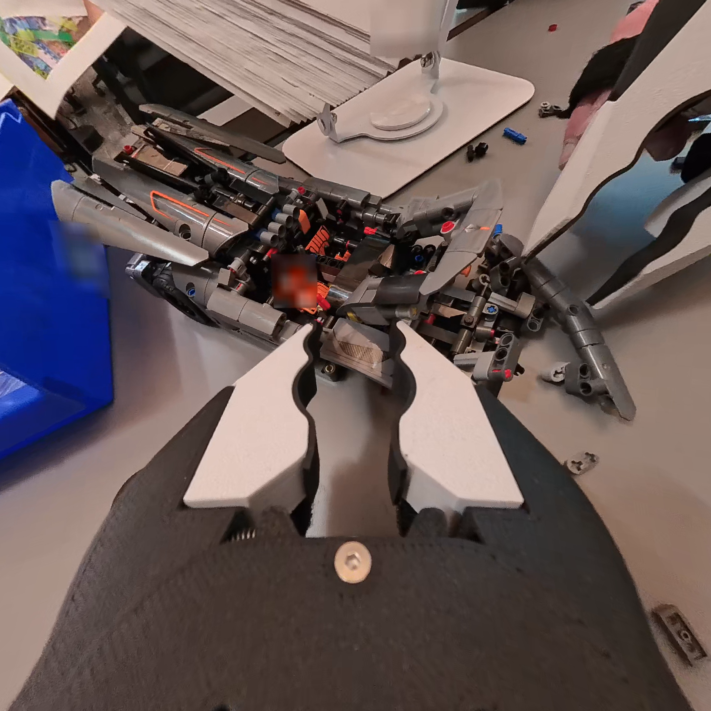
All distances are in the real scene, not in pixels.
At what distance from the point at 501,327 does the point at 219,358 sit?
19.0cm

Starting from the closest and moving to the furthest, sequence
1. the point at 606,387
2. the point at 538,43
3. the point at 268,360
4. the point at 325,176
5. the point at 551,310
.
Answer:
the point at 268,360 < the point at 606,387 < the point at 551,310 < the point at 325,176 < the point at 538,43

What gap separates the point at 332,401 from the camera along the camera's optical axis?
0.608 ft

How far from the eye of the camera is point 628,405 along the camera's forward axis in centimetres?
14.4

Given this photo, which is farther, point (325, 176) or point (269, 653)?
point (325, 176)

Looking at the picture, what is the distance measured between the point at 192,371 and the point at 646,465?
26.9cm

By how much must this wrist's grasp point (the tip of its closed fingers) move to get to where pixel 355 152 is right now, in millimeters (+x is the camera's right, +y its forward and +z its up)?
(0, 146, 188)

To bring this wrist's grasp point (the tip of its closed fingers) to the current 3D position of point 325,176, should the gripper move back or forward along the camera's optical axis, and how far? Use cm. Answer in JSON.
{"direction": "forward", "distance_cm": 13.6}

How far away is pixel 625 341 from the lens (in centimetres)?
16.8

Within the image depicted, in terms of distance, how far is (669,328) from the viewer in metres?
0.167

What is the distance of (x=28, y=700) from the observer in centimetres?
3.9

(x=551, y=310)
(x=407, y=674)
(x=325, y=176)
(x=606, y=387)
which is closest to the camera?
(x=407, y=674)

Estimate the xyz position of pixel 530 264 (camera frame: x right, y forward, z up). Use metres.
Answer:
(0.097, 0.166, 0.051)

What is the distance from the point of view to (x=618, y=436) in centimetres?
14.8

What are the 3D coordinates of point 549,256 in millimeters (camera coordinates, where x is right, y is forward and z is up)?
(133, 204, 68)

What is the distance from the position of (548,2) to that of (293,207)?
19.30 inches

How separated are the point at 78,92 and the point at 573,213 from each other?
12.408 feet

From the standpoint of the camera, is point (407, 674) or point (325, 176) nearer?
point (407, 674)

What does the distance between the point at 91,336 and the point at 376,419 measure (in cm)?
22.3

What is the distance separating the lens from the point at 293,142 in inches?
12.92

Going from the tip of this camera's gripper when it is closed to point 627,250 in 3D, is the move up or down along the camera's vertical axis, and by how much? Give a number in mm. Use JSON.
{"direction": "up", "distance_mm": 53}

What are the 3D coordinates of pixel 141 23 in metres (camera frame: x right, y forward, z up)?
(-0.099, 0.137, 0.153)

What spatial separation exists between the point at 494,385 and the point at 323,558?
13.2 cm

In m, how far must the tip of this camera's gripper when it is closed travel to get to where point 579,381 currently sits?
0.116

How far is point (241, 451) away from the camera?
72mm

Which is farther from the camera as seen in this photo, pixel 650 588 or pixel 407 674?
pixel 650 588

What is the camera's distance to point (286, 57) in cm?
14.6
